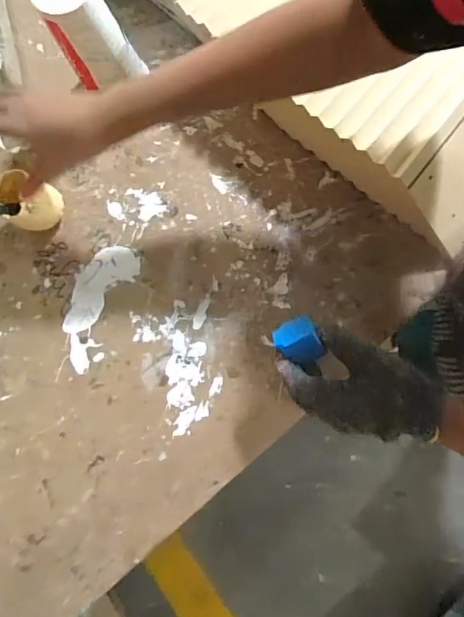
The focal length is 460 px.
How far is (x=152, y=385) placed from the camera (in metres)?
0.566

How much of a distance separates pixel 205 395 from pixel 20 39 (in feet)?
1.828

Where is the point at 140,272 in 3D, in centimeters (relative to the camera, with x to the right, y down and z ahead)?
(-10.8, -4.9, 58.7)

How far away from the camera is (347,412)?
43.1 cm

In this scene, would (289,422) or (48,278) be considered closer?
(289,422)

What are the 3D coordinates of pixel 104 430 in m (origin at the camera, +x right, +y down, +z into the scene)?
(-0.134, 0.126, 0.570)

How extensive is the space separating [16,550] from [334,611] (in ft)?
3.347

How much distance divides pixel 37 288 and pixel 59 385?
0.390 ft

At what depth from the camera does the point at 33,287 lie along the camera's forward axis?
60.3 centimetres

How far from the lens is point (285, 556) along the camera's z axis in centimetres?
130.2

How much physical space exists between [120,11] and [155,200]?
0.994 ft

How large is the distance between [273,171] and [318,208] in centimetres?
7.6

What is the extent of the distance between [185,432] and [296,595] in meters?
0.956

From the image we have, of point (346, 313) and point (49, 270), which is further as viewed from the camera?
point (49, 270)

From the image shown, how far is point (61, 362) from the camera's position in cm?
58.7

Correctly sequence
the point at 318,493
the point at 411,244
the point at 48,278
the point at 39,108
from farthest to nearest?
the point at 318,493 > the point at 48,278 > the point at 411,244 > the point at 39,108

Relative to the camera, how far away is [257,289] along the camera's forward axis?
1.845ft

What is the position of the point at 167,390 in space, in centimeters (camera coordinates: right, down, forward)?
(-6.7, 8.5, 56.4)

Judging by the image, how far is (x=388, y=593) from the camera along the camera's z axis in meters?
1.320

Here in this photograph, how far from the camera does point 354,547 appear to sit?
4.315ft

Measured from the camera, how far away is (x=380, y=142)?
44.9 cm

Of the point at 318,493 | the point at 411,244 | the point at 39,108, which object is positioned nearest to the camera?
the point at 39,108

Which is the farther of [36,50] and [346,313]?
[36,50]
